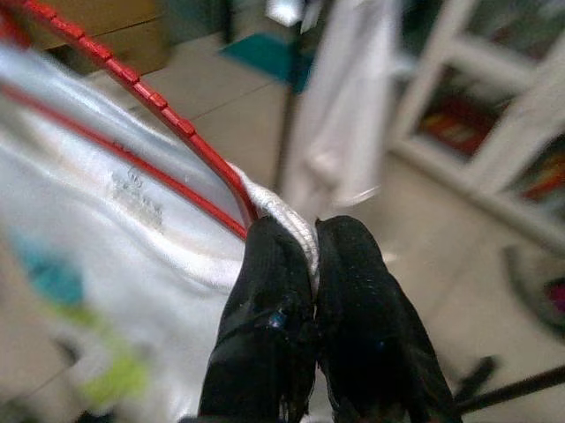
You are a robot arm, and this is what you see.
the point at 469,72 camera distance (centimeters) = 102.9
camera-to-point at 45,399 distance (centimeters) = 80.4
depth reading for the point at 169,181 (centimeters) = 12.1
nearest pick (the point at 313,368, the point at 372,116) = point at 313,368
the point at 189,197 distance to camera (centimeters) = 11.8
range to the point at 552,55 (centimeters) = 87.2
